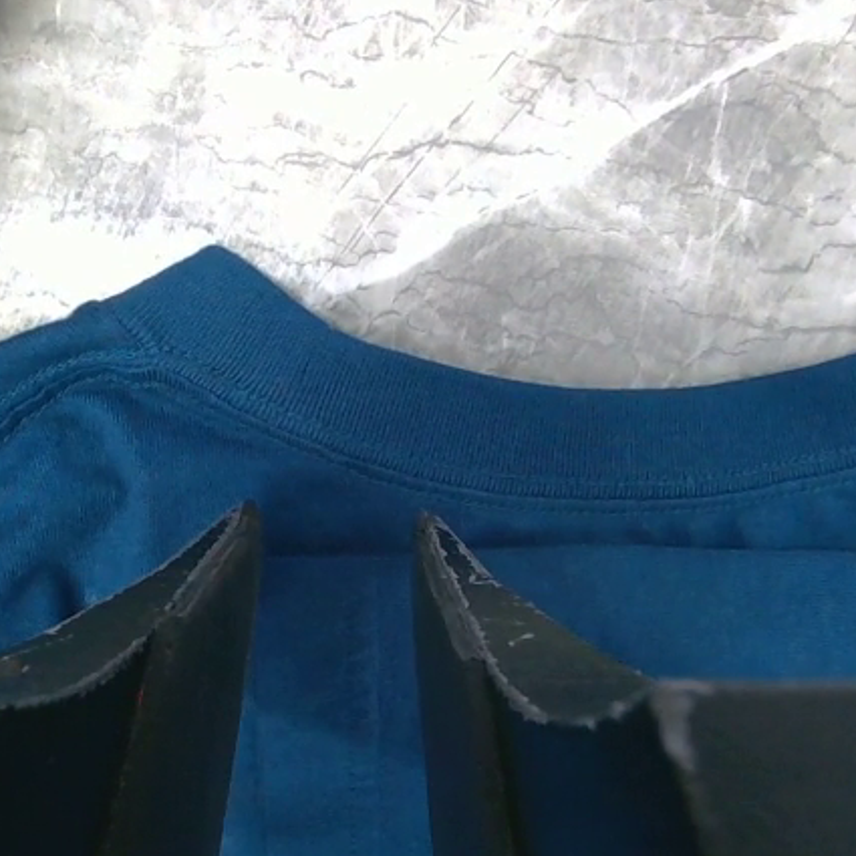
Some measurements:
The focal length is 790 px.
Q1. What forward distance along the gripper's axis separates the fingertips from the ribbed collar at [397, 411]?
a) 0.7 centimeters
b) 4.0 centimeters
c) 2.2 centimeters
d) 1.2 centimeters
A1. c)

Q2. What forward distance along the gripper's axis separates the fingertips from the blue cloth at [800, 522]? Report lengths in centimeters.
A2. 1.0 centimeters

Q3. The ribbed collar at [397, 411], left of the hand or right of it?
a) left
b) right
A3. b)

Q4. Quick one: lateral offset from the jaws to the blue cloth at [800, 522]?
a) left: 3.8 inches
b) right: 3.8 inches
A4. b)

